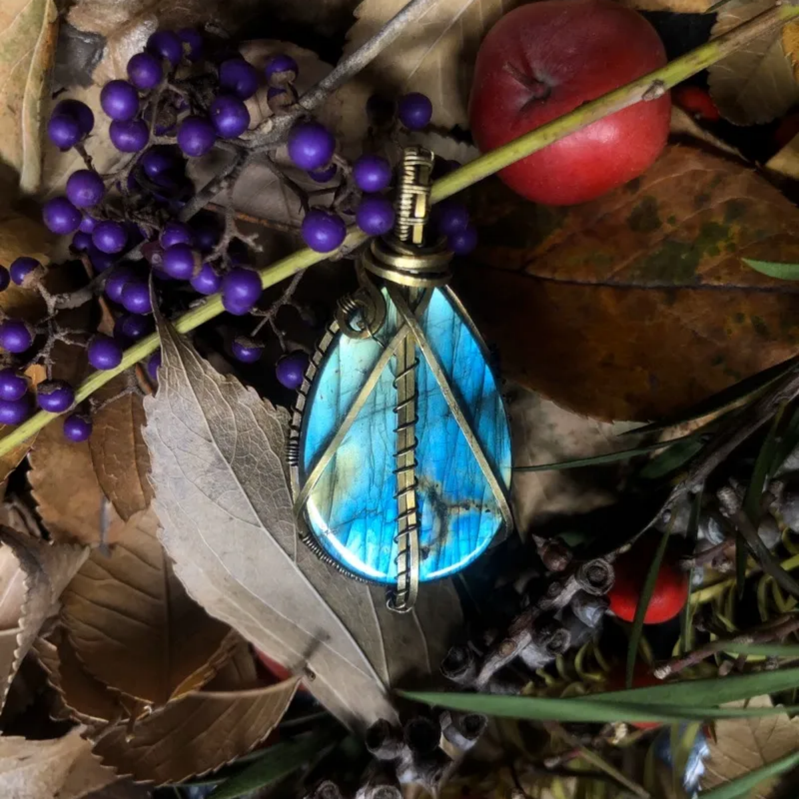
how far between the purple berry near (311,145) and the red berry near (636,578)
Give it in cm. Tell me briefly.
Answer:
~5.8 cm
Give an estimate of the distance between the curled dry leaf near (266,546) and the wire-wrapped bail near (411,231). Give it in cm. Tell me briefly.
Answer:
Estimated: 3.9 cm.
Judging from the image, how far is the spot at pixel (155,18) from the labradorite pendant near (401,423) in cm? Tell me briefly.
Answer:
4.8 cm or so.
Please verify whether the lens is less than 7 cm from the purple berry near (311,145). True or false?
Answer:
False.
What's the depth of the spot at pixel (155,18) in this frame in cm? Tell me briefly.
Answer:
About 12.5 cm from the camera.
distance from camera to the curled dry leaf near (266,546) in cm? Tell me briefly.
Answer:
That's 13.5 cm.
